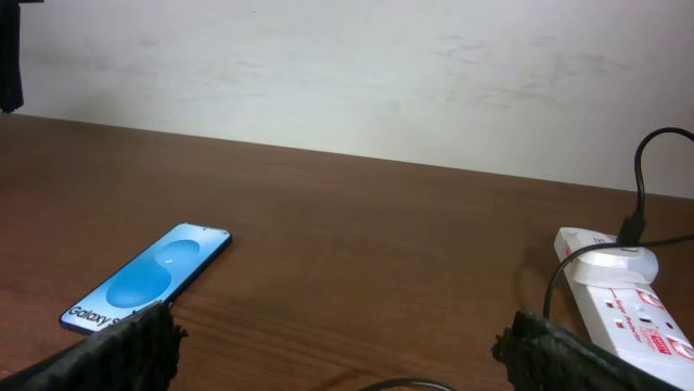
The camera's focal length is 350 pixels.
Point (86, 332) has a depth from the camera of 29cm.
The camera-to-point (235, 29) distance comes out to 59cm.
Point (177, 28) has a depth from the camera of 62cm.
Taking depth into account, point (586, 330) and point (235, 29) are 63cm apart.
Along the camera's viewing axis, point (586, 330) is 31cm out.
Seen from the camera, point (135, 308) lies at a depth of 31cm.
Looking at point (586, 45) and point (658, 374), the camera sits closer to point (658, 374).
